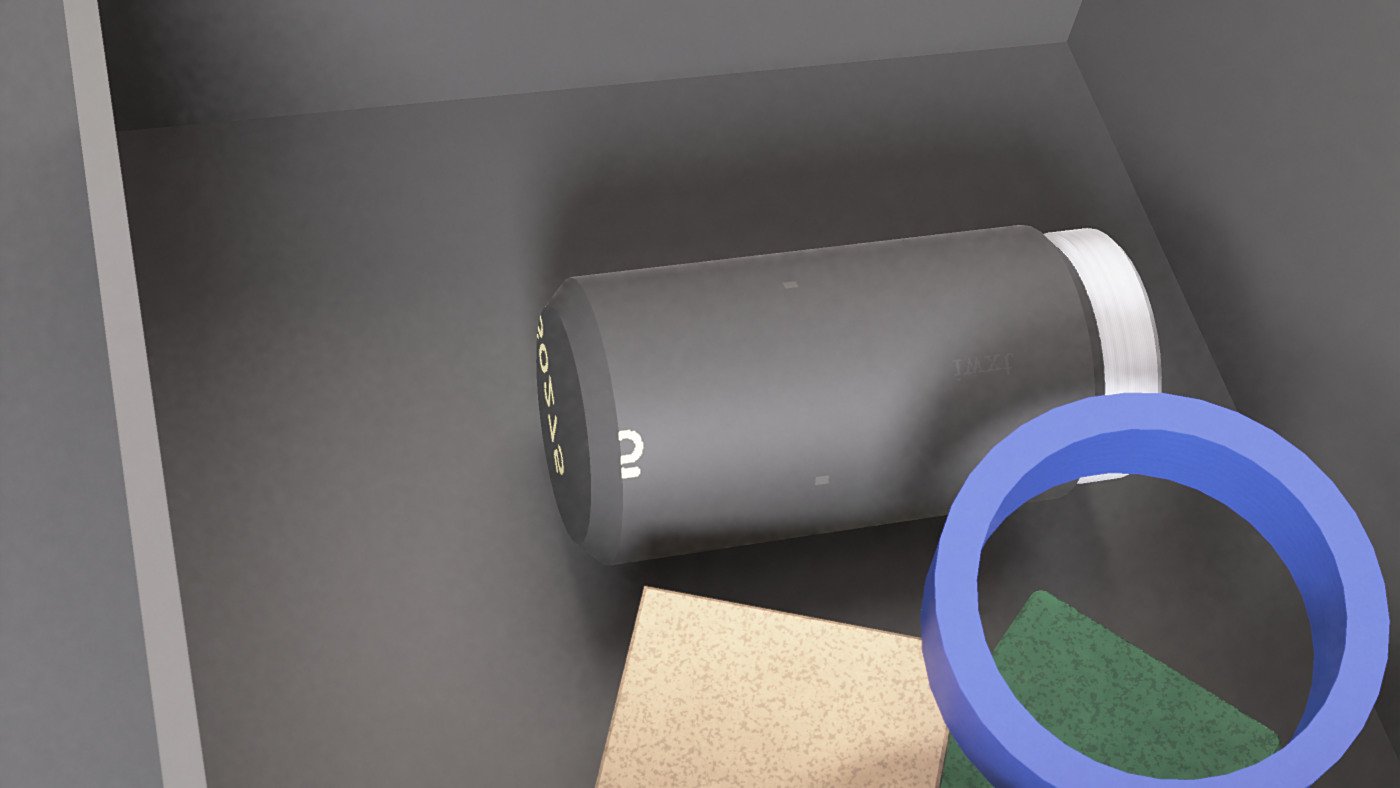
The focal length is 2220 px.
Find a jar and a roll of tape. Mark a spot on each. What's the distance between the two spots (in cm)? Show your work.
Jar: pixel (822, 382), depth ≈ 51.4 cm
Roll of tape: pixel (1205, 464), depth ≈ 47.9 cm
Gap across the image ≈ 8.3 cm
Depth gap = 51.4 − 47.9 = 3.5 cm
Straight-line distance = √(gap across the image² + depth gap²) = √(8.3² + 3.5²) = 9.0 cm
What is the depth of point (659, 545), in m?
0.522
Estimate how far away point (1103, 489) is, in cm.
58.7
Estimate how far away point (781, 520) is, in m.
0.527
